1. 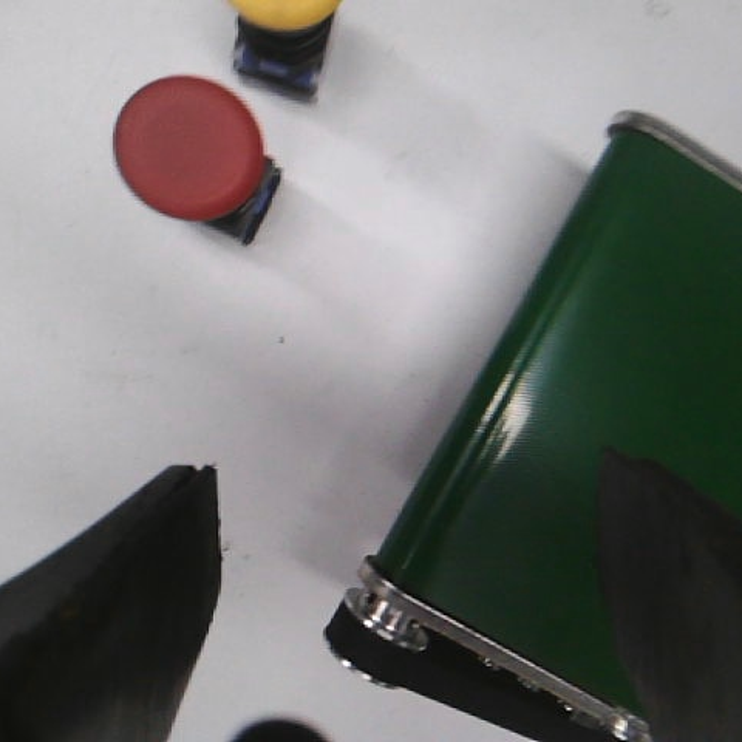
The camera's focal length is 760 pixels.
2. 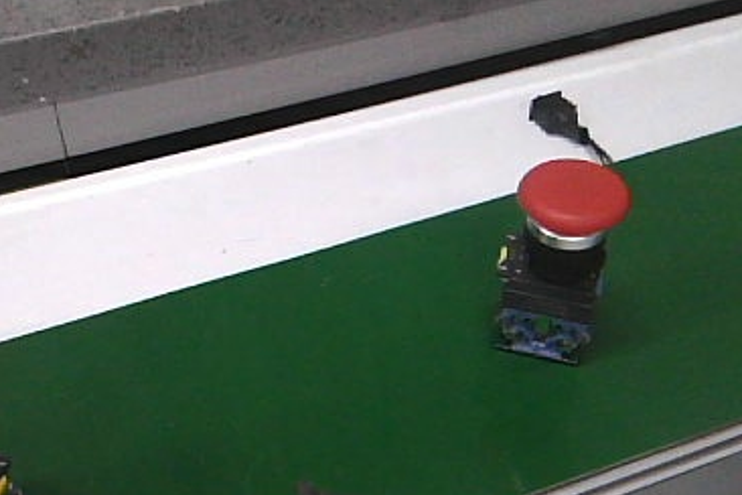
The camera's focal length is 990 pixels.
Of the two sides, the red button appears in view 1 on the left.
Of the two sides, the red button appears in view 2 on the right.
